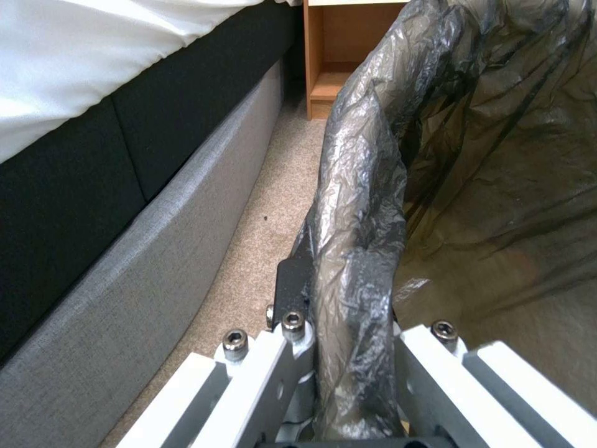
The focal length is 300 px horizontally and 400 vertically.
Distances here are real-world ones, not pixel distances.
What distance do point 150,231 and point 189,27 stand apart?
0.248 meters

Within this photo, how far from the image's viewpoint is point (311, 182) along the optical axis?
0.818m

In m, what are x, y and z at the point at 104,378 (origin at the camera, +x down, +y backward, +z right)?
(0.156, -0.411, -0.265)

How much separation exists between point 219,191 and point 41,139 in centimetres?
31.6

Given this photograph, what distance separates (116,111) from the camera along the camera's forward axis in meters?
0.379

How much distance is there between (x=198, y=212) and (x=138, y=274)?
0.438 ft

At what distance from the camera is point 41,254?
0.313 meters

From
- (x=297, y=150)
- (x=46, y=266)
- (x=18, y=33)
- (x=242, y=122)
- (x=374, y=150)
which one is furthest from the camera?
(x=297, y=150)

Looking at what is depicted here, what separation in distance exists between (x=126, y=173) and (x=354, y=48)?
1.032 m

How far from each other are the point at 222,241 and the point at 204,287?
85 millimetres

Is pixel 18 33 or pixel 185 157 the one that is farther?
pixel 185 157

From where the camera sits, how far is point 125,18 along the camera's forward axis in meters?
0.351

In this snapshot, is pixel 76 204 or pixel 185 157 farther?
pixel 185 157

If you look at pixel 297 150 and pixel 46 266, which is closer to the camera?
pixel 46 266

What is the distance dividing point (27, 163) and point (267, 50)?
0.630m

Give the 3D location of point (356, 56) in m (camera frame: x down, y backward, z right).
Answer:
(-0.511, -1.214, 0.236)

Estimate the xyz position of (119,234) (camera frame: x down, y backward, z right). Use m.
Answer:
(0.008, -0.415, -0.245)

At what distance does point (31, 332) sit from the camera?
32.5 cm

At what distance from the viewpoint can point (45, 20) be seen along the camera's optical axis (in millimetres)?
278

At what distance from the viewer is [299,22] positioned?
102.5 centimetres

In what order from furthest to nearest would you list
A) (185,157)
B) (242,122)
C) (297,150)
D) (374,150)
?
(297,150)
(242,122)
(185,157)
(374,150)

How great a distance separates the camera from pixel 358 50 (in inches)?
47.19

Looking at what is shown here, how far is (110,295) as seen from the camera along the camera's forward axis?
388mm
